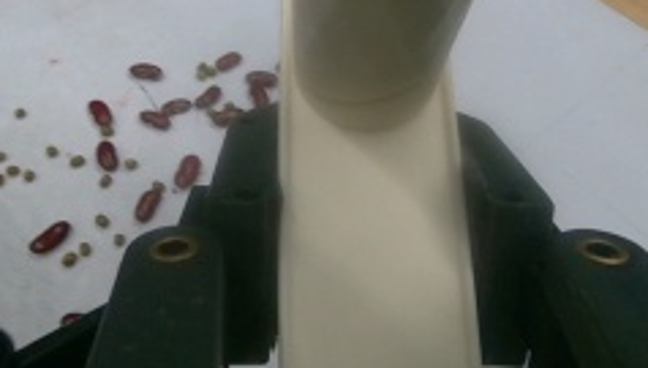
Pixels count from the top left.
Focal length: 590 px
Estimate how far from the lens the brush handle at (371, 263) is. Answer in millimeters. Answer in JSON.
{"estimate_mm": 84}

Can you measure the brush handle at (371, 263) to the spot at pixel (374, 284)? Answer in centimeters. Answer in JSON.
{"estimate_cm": 0.3}

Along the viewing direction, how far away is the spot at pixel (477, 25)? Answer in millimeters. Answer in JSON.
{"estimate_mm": 353}

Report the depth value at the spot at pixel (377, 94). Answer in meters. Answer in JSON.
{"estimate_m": 0.093}

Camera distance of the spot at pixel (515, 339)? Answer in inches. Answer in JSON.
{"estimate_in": 3.3}

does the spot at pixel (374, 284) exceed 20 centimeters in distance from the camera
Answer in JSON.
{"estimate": false}

